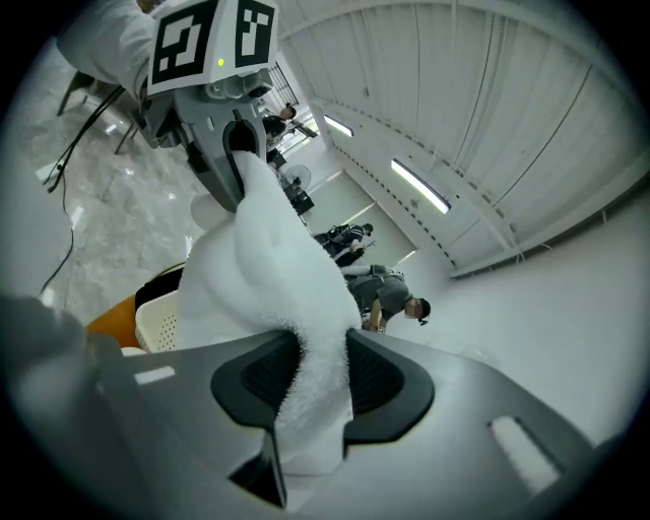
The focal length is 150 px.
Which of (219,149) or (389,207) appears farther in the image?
(389,207)

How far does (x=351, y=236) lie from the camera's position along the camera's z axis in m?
2.700

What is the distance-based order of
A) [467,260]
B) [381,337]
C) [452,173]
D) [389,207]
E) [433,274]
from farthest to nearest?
[389,207] → [433,274] → [467,260] → [452,173] → [381,337]

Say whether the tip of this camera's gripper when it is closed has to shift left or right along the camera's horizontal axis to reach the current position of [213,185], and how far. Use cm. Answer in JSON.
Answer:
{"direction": "left", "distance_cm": 8.7}

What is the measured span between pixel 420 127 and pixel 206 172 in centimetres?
253.7

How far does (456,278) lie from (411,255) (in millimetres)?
1114

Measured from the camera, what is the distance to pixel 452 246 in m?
2.542

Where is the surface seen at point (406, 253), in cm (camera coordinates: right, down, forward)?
(192.6, 0.3, 340.6)

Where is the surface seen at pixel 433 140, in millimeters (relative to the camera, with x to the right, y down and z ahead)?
(1406, -1480, 1491)

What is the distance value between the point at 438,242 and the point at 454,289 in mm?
1193

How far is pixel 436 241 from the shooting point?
3.027m

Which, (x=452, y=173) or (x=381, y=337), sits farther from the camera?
(x=452, y=173)

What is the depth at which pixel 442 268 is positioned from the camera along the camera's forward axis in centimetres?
290.4

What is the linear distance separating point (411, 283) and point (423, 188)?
6.667 feet

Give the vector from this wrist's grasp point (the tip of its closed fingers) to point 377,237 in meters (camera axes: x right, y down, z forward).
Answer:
(1.307, -0.463, 3.651)

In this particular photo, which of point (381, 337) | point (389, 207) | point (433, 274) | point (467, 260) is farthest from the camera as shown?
point (389, 207)

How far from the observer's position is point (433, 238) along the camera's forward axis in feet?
10.147

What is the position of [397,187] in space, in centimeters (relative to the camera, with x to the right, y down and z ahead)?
(163.9, -151.1, 316.6)

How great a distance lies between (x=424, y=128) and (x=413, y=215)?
216.5 cm

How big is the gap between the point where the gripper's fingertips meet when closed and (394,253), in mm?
3781

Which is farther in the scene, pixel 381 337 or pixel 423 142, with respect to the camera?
pixel 423 142

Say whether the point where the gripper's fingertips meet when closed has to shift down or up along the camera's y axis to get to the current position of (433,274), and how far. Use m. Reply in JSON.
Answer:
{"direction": "down", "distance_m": 0.420}

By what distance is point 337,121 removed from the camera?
2725 mm

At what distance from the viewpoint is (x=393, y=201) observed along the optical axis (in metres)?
3.691

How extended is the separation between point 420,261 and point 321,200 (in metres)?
3.193

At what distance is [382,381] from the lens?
6.1 centimetres

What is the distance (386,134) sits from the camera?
6.689ft
